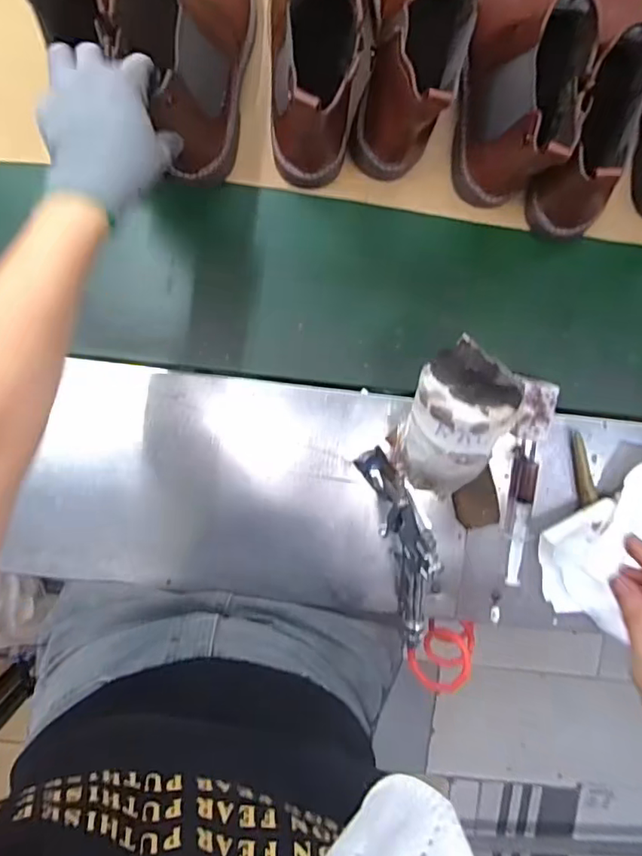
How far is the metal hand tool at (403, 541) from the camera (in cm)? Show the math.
Edge pixels: (365, 451), (420, 643)
Physical span parallel to the image plane ~ 19.2 cm
Span in pixels = sqrt((420 - 365)**2 + (643 - 451)**2) = 200 px
Focal length ~ 550 px
Depth = focal length * physical span / span in pixels = 550 * 19.2 / 200 = 52.8 cm
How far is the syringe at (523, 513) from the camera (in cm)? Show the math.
Edge pixels: (528, 440), (510, 587)
Physical span parallel to the image plane ~ 15.2 cm
Span in pixels = sqrt((528 - 510)**2 + (587 - 440)**2) = 148 px
Depth = focal length * physical span / span in pixels = 550 * 15.2 / 148 = 56.5 cm
